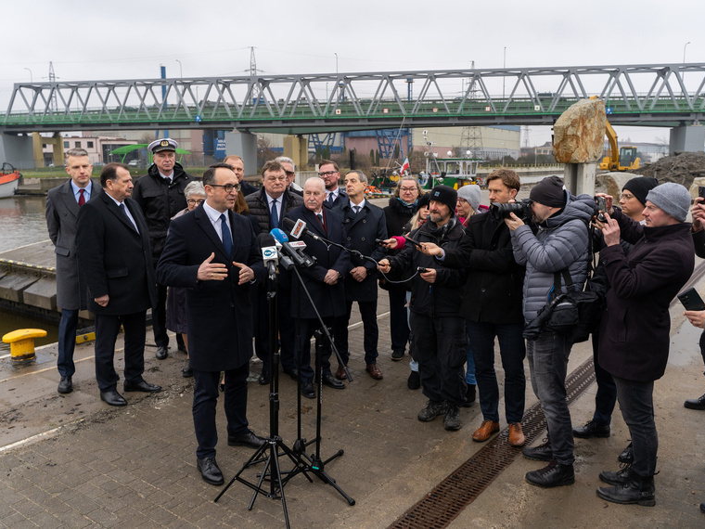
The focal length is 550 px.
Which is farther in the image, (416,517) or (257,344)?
(257,344)

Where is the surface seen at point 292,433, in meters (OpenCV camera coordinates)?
(-0.48, 1.37, 4.47)

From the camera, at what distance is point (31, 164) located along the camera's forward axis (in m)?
65.4

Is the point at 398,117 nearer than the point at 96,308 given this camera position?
No

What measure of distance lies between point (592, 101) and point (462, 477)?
13.6m

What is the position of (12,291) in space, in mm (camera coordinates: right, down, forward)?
(-6374, 513, 10458)

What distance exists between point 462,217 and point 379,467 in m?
2.51

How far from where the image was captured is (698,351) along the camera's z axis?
631cm

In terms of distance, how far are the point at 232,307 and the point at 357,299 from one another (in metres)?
2.08

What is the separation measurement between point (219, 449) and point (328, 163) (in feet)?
12.0

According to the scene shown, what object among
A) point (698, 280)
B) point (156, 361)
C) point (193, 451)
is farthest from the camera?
point (698, 280)

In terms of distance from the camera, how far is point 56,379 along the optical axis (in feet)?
18.7

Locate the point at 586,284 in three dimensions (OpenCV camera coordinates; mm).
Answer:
(1588, 135, 3681)

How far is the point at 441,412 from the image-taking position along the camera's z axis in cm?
481

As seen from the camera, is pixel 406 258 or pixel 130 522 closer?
pixel 130 522

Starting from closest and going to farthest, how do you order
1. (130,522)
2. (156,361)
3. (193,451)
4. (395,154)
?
(130,522), (193,451), (156,361), (395,154)

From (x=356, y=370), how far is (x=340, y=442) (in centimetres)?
166

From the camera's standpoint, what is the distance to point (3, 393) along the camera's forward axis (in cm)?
535

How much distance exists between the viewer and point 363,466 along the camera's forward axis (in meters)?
3.97

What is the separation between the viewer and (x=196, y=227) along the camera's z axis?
3833 mm

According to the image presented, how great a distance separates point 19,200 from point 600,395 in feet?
162

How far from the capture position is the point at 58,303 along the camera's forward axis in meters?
5.53

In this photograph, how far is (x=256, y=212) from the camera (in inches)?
227
